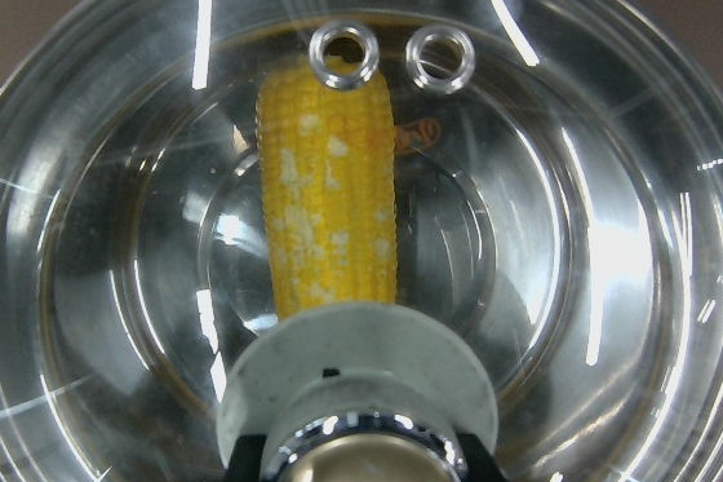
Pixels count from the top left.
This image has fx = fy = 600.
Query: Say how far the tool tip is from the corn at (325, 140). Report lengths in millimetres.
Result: 104
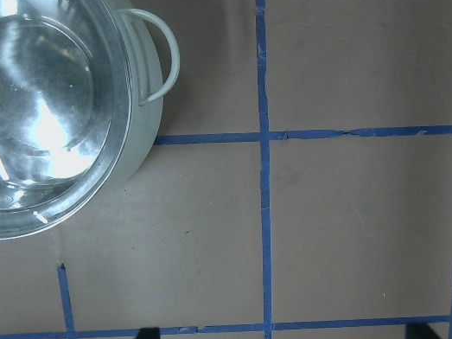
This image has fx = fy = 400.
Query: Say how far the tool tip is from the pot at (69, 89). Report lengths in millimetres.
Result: 340
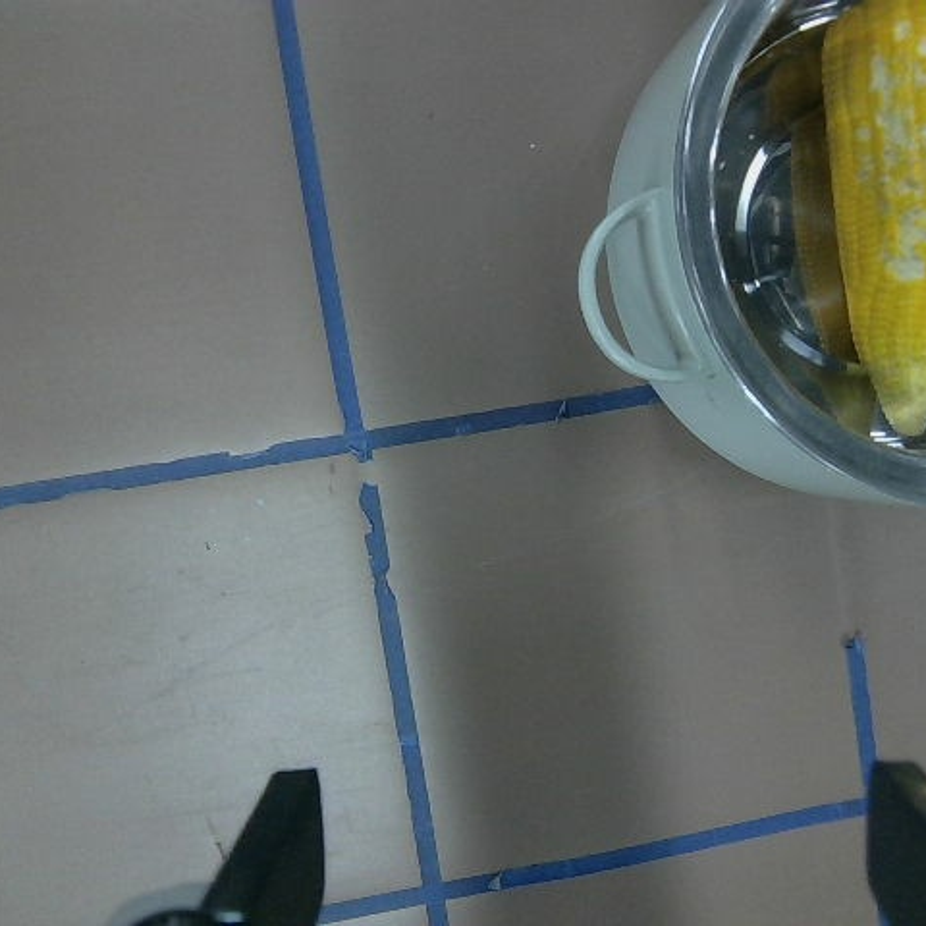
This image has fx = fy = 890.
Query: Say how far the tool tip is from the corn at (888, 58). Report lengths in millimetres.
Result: 325
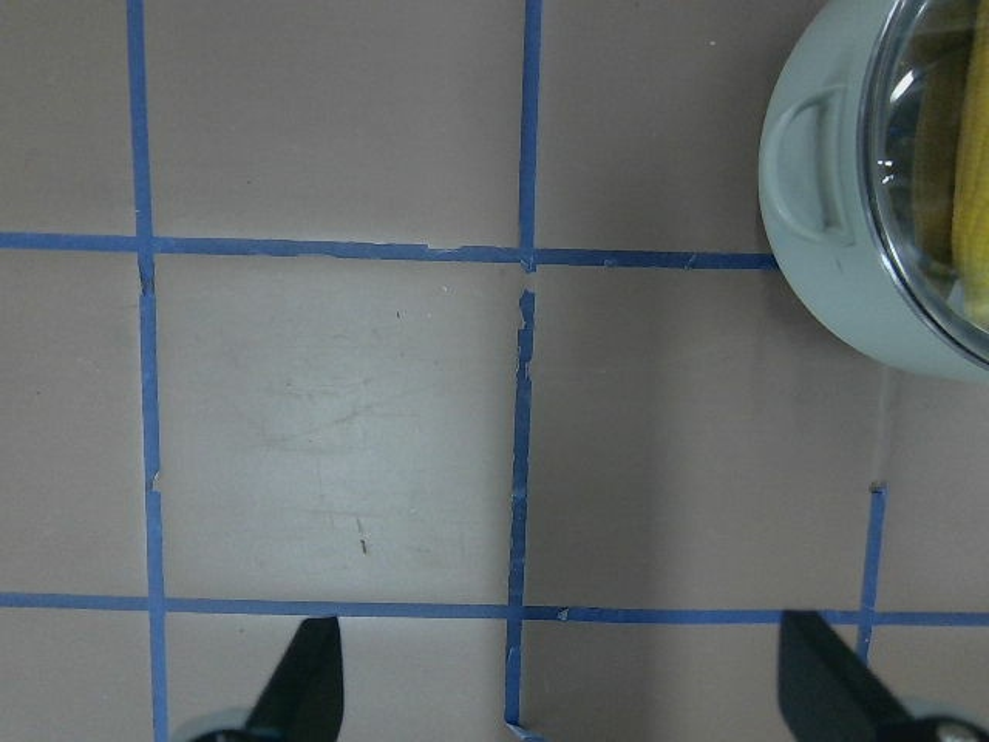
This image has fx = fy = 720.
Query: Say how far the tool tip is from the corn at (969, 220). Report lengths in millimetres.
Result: 348
